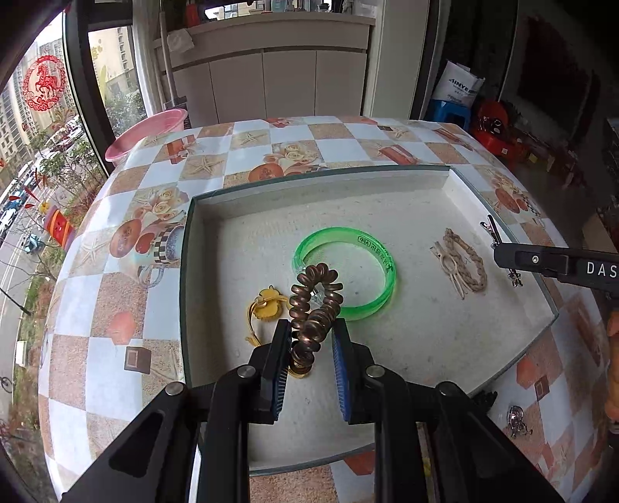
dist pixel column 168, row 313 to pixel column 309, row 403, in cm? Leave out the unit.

12.5

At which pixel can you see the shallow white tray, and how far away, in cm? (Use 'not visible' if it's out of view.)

column 406, row 213, 22.8 centimetres

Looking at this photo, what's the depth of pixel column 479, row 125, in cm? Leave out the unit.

121.0

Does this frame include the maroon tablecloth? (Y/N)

N

